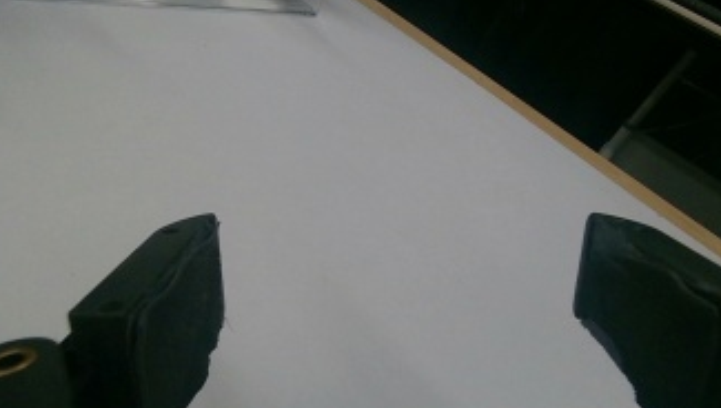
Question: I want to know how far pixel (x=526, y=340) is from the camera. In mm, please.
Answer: 233 millimetres or so.

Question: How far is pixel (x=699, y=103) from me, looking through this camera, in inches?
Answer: Roughly 59.1 inches.

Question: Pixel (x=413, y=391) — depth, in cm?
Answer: 18.9 centimetres.

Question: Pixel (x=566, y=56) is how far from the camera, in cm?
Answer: Maybe 159.3 centimetres.

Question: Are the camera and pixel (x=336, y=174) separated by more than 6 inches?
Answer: yes

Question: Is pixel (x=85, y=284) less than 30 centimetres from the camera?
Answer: yes

